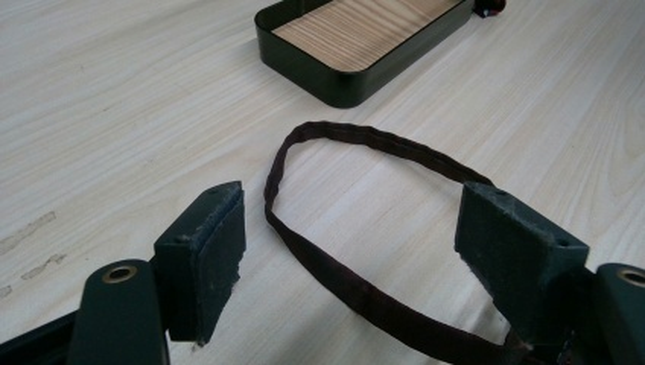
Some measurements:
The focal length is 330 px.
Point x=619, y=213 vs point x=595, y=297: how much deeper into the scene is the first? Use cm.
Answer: Around 13.3 centimeters
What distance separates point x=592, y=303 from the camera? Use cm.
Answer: Around 6.2 centimeters
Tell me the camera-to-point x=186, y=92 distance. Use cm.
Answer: Around 22.9 centimeters
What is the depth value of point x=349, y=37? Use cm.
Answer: Around 26.4 centimeters
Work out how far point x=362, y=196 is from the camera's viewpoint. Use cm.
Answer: Around 18.9 centimeters
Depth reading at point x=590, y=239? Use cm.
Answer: Around 18.3 centimeters
